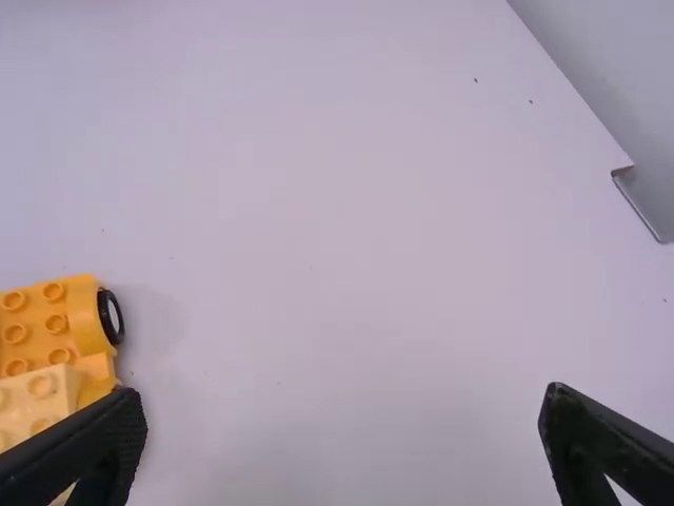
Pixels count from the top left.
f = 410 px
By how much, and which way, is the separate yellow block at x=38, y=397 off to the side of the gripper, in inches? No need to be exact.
4 inches to the left
